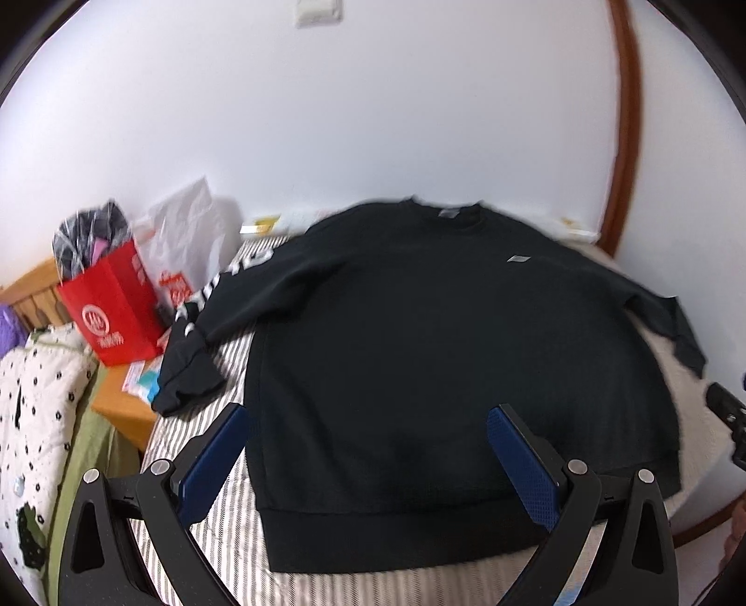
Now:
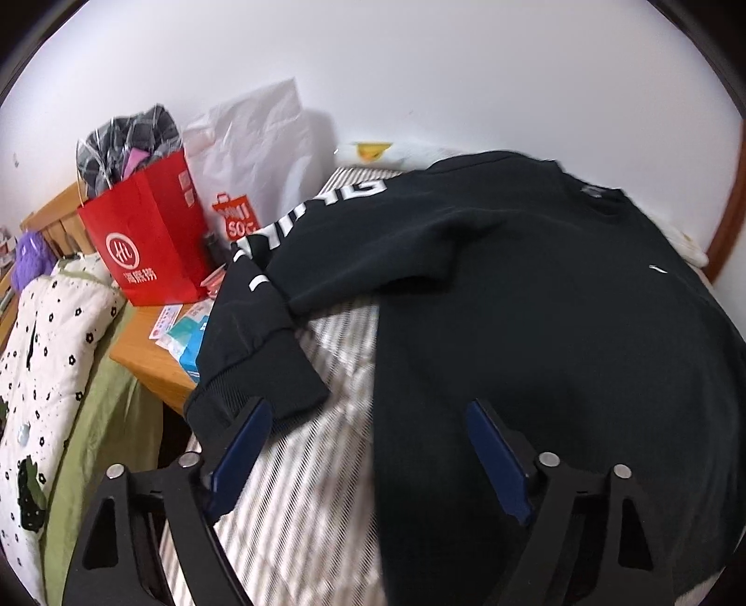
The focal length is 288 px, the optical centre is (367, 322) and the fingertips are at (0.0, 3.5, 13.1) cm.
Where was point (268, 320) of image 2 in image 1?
[194, 347]
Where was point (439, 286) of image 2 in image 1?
[292, 316]
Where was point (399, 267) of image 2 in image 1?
[264, 307]
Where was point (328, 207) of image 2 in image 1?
[234, 276]
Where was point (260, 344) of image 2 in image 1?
[190, 360]
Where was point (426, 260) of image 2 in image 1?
[280, 300]
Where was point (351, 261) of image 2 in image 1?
[241, 308]
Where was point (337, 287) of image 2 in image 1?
[231, 323]
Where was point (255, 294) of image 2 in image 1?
[187, 336]
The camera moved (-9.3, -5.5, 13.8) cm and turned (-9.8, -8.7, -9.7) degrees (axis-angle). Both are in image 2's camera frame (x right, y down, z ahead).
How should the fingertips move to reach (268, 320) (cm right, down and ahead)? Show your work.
Match in image 1: (194, 347)
Lens distortion: large, but it mostly cancels out here
Corrected for the turn = (194, 347) rotated by (9.8, 8.7, 9.7) degrees = (250, 274)
Shift in y = 274 - 320 = -46 px
Pixels from centre = 274 - 322 = -48 px
Depth = (focal length · move down - pixels from centre · move ahead) / shift = (288 · (-5.5) - (-48) · 13.8) / (-46) = (-1584 - (-662.4)) / (-46) = -921.6 / (-46) = 20.0 cm
Right of the camera ≈ -7.2 cm
Down from the camera ≈ -0.1 cm
From the fingertips = (right, down, depth) - fingertips = (-7.2, -0.1, 20.0) - (0.0, 3.5, 13.1) = (-7.2, -3.6, 6.9) cm
Would the fingertips close on that exact spot? no
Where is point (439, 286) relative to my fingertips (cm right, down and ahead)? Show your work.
Match in image 1: (292, 316)
Lens distortion: too large to triangulate
Depth ≈ 23.0 cm
Right of the camera ≈ 5.9 cm
Down from the camera ≈ -2.9 cm
From the fingertips = (right, down, depth) - fingertips = (5.9, -2.9, 23.0) - (0.0, 3.5, 13.1) = (5.9, -6.4, 9.9) cm
Would the fingertips close on that exact spot? no
